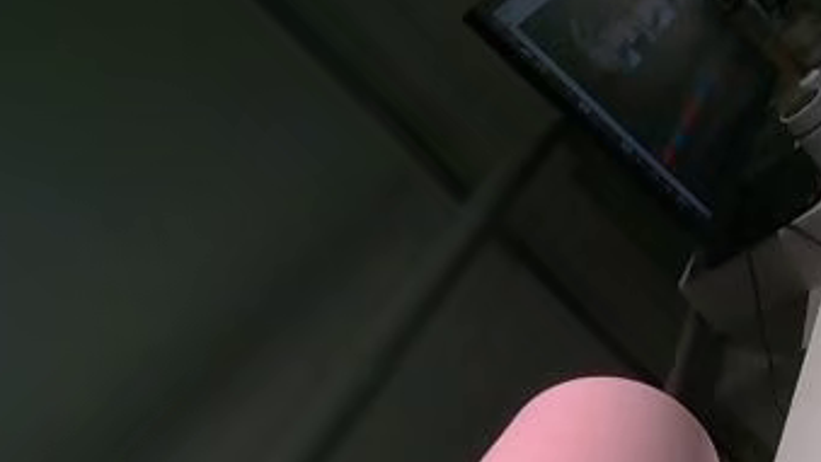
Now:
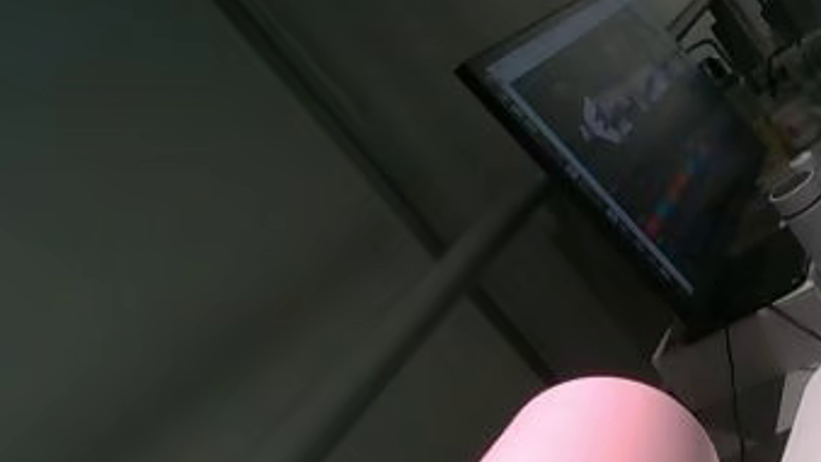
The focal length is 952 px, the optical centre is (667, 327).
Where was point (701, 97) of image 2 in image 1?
[708, 24]
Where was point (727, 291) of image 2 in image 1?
[747, 214]
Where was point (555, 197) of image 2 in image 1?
[572, 134]
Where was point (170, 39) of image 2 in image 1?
[186, 9]
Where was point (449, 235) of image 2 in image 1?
[469, 182]
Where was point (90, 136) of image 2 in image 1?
[122, 111]
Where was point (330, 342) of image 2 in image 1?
[367, 291]
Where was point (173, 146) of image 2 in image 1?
[200, 114]
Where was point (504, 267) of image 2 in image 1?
[528, 207]
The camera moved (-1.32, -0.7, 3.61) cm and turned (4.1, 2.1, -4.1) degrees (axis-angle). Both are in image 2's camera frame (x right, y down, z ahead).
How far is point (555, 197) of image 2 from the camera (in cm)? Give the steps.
In image 1: (572, 134)
Lens distortion: small
With the camera's turn undone = (572, 134) rotated by (-4.1, -2.1, 4.1) degrees = (550, 196)
Parallax in x = 550 - 555 = -5 px, too small to triangulate
Depth by eye: about 138.9 cm
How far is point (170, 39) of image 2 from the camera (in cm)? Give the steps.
In image 1: (186, 9)
Lens distortion: small
With the camera's turn undone = (186, 9) rotated by (-4.1, -2.1, 4.1) degrees = (174, 43)
Parallax in x = 174 - 170 = 4 px, too small to triangulate
Depth by eye: about 115.8 cm
